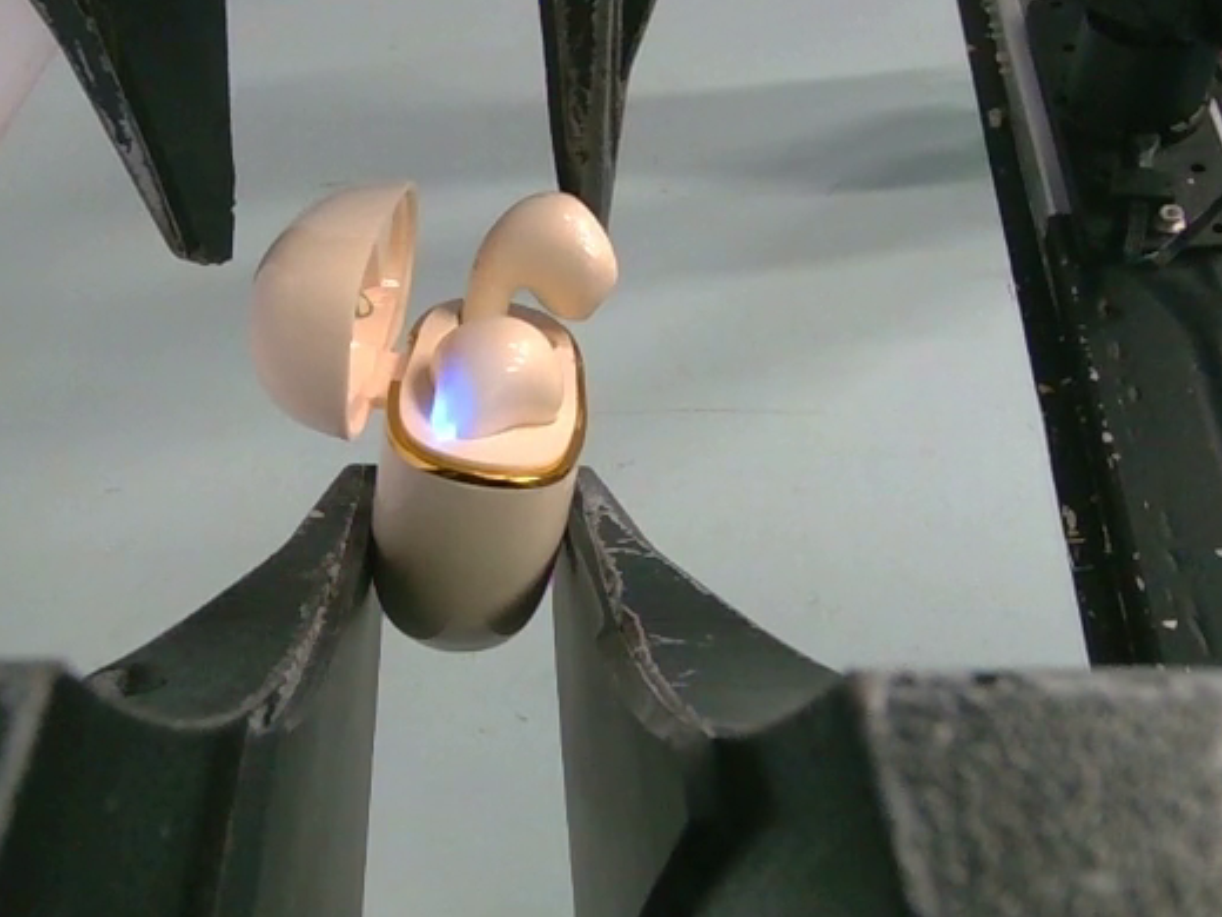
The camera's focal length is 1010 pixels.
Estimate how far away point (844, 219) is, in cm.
54.0
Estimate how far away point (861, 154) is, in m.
0.56
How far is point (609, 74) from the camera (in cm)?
13.4
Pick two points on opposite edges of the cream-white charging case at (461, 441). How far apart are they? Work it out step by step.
Actual size: about 5.2 cm
Endpoints: (329, 196), (542, 591)
Size in the image = sqrt((542 - 329)^2 + (591 - 196)^2) = 449 px
